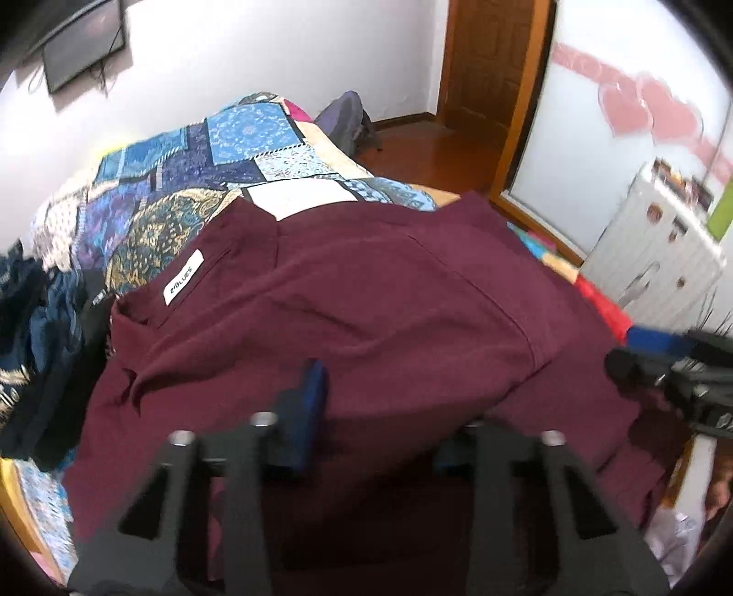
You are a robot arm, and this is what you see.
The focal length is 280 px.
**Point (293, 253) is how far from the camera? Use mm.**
That's 208 mm.

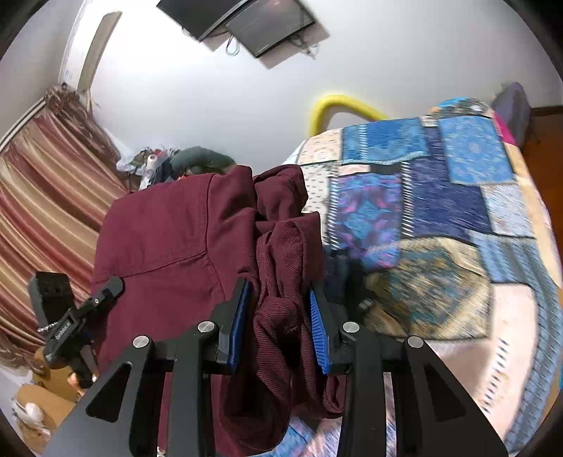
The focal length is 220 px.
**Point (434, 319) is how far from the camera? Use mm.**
That's 223 mm.

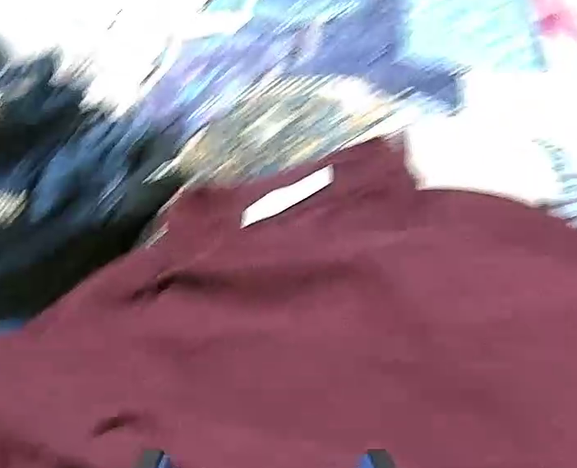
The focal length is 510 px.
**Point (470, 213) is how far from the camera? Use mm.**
That's 281 mm.

